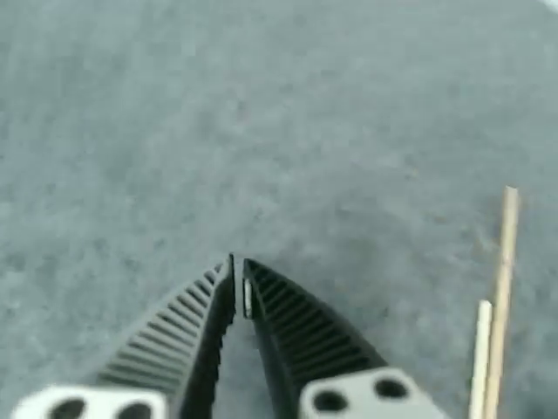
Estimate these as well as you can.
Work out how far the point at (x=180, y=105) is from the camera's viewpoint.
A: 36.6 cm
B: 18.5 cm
B
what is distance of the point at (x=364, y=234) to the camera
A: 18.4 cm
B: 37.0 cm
A
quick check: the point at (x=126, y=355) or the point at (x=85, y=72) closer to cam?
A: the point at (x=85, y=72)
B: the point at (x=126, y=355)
B
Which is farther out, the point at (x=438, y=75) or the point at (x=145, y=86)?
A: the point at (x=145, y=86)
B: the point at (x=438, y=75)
B
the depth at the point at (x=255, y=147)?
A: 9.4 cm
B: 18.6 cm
B
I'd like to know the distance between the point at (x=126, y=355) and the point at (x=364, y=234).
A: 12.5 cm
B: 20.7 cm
A
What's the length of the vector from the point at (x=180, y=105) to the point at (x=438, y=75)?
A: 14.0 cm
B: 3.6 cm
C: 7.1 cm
A
